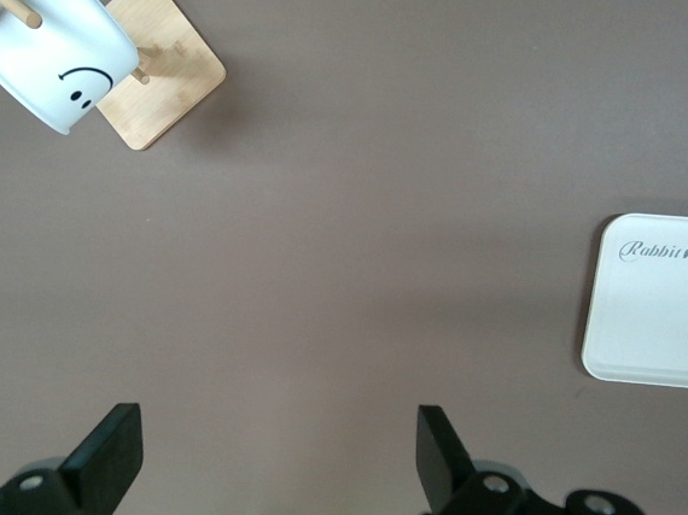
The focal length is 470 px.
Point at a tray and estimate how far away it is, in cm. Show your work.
Position in the image: (645, 303)
Opposite edges: (636, 214), (636, 382)
Apparent size = 382 - 214 = 168 px
Real size ≈ 22.4 cm
Distance = focal length × real size / apparent size = 470 × 22.4 / 168 = 62.7 cm
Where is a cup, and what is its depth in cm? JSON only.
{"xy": [46, 50], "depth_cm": 31.5}
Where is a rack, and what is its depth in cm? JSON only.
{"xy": [161, 68], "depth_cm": 58.6}
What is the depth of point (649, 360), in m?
0.607
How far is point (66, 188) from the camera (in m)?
0.630
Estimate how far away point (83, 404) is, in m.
0.679
